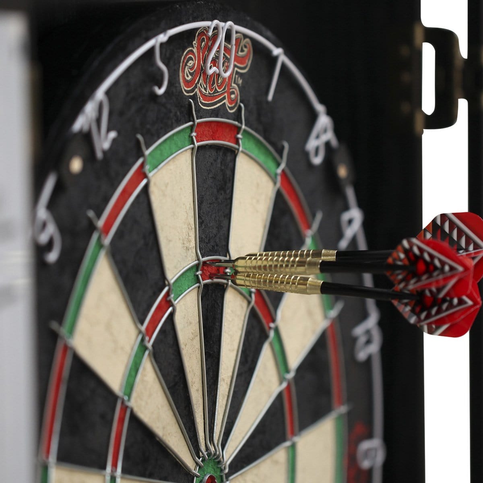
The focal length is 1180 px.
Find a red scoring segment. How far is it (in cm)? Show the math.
Position in the image: (54, 398)
Edges: (44, 459), (63, 342)
Size in the image = sqrt((63 - 44)^2 + (459 - 342)^2) = 119 px
Real size ≈ 5.0 cm
Depth = focal length * real size / size in the image = 1180 * 5.0 / 119 = 49.6 cm
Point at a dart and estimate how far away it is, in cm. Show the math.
Position in the image: (397, 265)
Edges: (212, 263), (471, 267)
Size in the image = sqrt((471 - 212)^2 + (267 - 263)^2) = 259 px
Real size ≈ 11.4 cm
Depth = focal length * real size / size in the image = 1180 * 11.4 / 259 = 51.9 cm
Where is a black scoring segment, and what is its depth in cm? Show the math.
Position in the image: (211, 338)
Edges: (211, 430), (213, 283)
Size in the image = sqrt((213 - 211)^2 + (430 - 283)^2) = 147 px
Real size ≈ 7.3 cm
Depth = focal length * real size / size in the image = 1180 * 7.3 / 147 = 58.6 cm
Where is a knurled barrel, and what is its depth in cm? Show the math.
Position in the image: (302, 254)
Edges: (248, 253), (335, 254)
Size in the image = sqrt((335 - 248)^2 + (254 - 253)^2) = 87 px
Real size ≈ 4.1 cm
Depth = focal length * real size / size in the image = 1180 * 4.1 / 87 = 55.6 cm
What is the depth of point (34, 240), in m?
0.49
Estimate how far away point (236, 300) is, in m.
0.60
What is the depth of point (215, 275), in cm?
59.0
